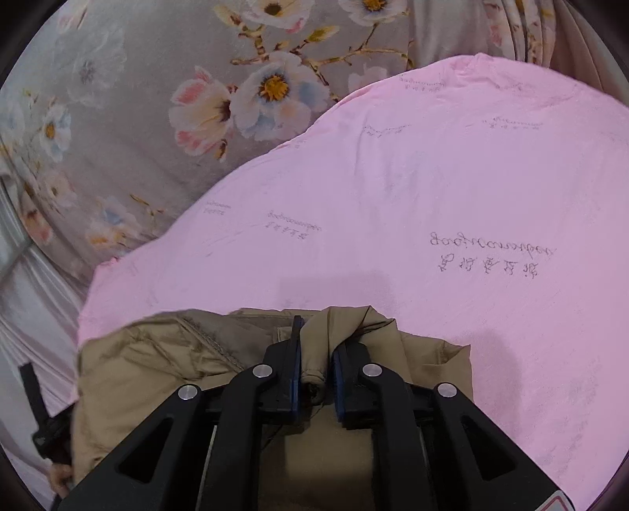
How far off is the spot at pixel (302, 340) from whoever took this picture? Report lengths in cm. 9.9 cm
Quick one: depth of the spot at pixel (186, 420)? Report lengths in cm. 5.1 cm
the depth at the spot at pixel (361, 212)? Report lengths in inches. 9.5 in
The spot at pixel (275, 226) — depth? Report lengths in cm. 31.8 cm
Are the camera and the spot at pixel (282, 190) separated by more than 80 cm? no
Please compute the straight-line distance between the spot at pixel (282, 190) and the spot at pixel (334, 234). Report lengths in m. 0.167 m
